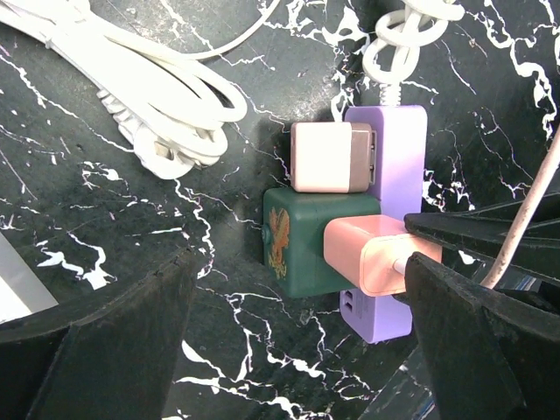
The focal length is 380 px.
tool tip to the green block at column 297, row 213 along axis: 4.5 centimetres
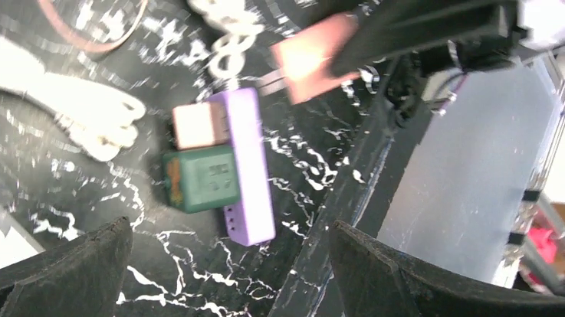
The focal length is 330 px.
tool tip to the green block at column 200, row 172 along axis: 11.7 centimetres
